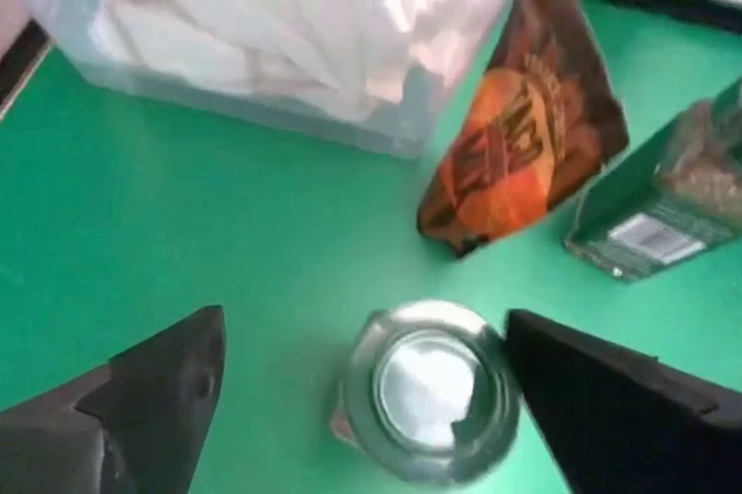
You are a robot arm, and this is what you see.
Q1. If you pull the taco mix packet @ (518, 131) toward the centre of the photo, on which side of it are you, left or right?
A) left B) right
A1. A

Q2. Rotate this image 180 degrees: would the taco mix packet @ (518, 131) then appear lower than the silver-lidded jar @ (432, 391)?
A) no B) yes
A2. B

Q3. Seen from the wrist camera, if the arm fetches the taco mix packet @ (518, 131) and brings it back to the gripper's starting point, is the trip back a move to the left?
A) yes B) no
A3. A

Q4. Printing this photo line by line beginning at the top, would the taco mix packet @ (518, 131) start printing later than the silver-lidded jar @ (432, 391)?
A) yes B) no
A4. B

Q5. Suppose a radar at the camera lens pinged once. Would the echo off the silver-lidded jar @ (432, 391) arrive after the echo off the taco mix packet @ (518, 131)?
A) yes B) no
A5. B

